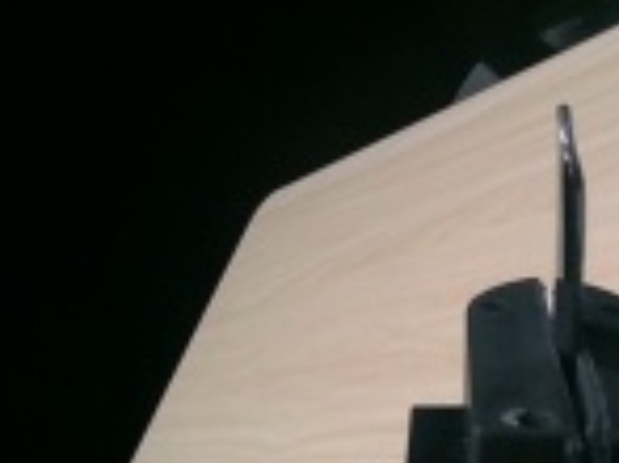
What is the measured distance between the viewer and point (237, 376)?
0.647 metres

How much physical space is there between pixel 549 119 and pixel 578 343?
40.7 centimetres

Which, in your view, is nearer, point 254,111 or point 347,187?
point 347,187

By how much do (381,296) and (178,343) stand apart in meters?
0.929

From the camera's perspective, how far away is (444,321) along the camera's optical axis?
0.454 m

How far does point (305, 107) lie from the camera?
1592 mm

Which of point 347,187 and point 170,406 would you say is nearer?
point 347,187

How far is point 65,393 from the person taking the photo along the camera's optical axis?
1.323 metres

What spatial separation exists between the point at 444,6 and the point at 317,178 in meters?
1.039

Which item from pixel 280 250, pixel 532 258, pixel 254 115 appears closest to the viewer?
pixel 532 258

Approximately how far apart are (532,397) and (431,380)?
1.176ft

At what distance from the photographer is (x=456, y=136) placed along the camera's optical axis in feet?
1.853

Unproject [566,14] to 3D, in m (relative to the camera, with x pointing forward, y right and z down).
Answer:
(1.684, 0.480, -0.406)

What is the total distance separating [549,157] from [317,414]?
0.628 feet

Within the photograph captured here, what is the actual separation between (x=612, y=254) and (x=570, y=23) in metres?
1.431

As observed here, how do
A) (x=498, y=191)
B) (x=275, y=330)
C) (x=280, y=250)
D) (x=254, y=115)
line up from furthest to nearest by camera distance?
(x=254, y=115)
(x=280, y=250)
(x=275, y=330)
(x=498, y=191)

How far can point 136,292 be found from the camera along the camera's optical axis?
1399 millimetres

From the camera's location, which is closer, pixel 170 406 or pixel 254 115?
pixel 170 406

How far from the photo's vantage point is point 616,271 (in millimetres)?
364

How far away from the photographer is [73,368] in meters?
1.336

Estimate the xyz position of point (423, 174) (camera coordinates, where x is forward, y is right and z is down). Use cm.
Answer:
(57.6, 7.2, -3.6)

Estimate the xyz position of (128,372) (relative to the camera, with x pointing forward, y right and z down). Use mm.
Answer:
(1371, -256, 206)

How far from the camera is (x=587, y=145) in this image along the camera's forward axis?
43.5 centimetres
